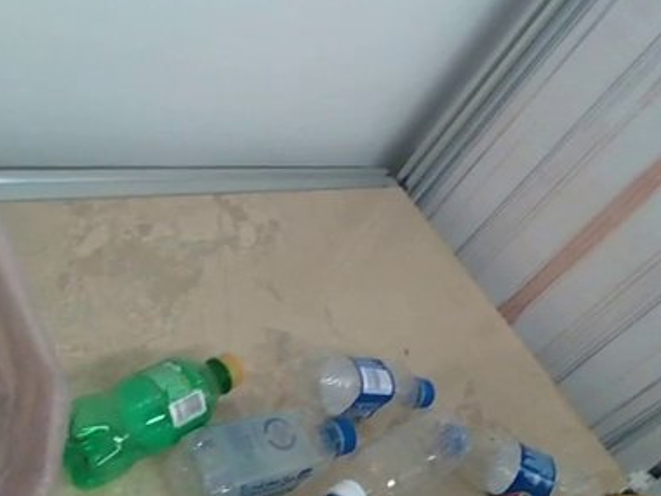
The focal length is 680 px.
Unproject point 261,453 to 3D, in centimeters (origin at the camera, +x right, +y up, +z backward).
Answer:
(-5.1, -15.1, -49.3)

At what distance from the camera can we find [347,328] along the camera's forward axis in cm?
73.0

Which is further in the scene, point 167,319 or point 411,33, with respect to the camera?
point 411,33

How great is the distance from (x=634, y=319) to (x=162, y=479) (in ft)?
2.100

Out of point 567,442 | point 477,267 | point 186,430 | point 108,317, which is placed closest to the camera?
point 186,430

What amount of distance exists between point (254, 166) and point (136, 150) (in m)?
0.191

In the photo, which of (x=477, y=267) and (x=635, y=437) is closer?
(x=635, y=437)

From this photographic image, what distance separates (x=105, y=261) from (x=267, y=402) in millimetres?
195

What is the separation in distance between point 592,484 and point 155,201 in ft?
1.914

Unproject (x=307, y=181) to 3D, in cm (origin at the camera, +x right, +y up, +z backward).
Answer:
(-3.1, 8.6, -89.3)

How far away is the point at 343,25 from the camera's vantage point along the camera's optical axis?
82.2cm

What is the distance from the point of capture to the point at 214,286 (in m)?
0.668

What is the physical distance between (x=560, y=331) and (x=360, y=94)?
16.83 inches

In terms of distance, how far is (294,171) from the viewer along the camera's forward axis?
0.904 metres

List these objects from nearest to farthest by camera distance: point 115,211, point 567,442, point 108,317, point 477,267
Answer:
point 108,317 → point 115,211 → point 567,442 → point 477,267

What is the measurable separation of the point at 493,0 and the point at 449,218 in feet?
1.022

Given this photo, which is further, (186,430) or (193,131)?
(193,131)

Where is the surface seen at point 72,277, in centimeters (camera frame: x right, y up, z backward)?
(-22.4, -2.6, -58.2)

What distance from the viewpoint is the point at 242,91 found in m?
0.810

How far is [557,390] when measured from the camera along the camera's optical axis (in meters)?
0.862

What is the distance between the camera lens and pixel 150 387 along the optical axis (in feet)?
1.560

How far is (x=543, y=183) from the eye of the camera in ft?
3.072

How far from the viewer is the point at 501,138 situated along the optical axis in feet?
3.196
